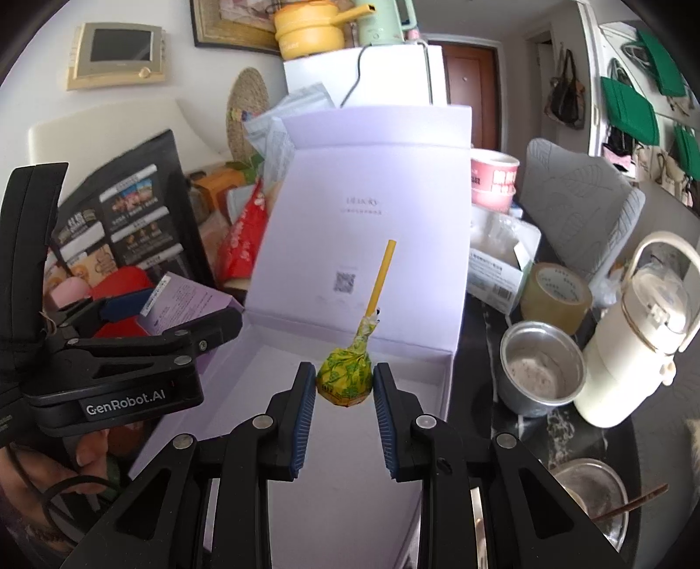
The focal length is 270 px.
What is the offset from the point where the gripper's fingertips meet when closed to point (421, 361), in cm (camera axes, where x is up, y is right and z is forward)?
(-2.0, 6.9, 10.4)

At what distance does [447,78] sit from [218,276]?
380.6 centimetres

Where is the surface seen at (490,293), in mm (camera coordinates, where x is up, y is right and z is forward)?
(6, 192, 317)

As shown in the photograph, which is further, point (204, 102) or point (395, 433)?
point (204, 102)

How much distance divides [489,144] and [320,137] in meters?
3.717

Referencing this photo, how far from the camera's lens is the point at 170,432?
0.190 meters

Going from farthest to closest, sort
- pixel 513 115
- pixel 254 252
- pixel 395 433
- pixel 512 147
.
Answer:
pixel 512 147, pixel 513 115, pixel 254 252, pixel 395 433

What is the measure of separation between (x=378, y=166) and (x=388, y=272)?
0.126 metres

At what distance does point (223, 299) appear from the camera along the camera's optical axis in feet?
0.491

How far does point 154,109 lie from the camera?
33.2 centimetres

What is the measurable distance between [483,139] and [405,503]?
3.945m

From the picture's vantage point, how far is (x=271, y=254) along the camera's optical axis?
29.0 cm

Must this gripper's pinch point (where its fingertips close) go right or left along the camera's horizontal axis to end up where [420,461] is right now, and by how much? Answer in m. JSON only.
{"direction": "right", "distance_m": 0.020}

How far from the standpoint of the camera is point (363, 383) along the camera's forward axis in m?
0.109

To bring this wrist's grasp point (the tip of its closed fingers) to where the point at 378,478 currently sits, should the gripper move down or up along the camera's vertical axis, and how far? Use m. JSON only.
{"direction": "down", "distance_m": 0.113}

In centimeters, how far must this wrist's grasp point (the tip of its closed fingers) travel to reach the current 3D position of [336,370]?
2.0

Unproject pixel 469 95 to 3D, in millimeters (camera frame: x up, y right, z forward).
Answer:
(2632, 1621, 2464)

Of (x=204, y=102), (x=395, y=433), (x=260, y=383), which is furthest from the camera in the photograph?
(x=204, y=102)

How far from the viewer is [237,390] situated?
0.270 metres

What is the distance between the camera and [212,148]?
1.540ft

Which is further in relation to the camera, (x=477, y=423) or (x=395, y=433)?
(x=477, y=423)

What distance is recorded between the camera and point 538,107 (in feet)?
5.250

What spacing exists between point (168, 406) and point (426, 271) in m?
0.218

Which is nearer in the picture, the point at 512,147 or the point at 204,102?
the point at 204,102

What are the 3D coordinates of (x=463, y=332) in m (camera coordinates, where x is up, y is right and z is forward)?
(-0.041, 0.143, 0.302)

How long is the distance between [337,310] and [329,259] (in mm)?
53

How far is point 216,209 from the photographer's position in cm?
42.6
